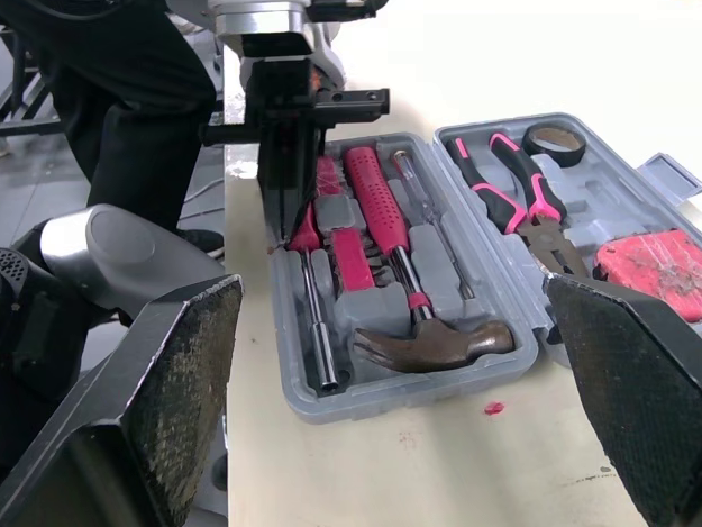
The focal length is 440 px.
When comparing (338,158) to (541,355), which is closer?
(541,355)

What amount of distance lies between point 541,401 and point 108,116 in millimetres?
881

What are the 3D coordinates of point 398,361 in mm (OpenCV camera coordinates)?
(22, 46, 207)

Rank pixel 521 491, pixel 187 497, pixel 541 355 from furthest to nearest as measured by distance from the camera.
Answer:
pixel 541 355
pixel 521 491
pixel 187 497

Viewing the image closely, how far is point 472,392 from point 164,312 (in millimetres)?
168

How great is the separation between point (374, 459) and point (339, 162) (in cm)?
20.3

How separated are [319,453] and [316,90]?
0.635ft

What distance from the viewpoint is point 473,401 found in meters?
0.21

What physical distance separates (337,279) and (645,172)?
0.22 m

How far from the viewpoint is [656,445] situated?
65mm

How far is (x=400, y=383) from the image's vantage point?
0.20 m

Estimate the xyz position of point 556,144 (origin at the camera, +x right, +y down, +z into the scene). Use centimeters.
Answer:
(14.7, -8.5, 31.0)

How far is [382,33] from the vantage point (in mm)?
489

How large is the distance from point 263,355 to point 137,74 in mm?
754

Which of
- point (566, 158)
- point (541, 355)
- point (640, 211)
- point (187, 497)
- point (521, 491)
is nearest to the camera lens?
point (187, 497)

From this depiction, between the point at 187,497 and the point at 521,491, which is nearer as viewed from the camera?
the point at 187,497

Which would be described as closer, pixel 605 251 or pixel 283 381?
pixel 283 381

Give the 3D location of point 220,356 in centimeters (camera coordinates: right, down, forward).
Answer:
(-2.6, 1.8, 8.6)

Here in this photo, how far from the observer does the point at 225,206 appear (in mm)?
312

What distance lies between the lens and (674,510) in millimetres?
63

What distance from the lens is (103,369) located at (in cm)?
6.1

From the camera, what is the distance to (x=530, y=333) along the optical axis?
0.689ft

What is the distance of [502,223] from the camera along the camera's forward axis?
265 mm
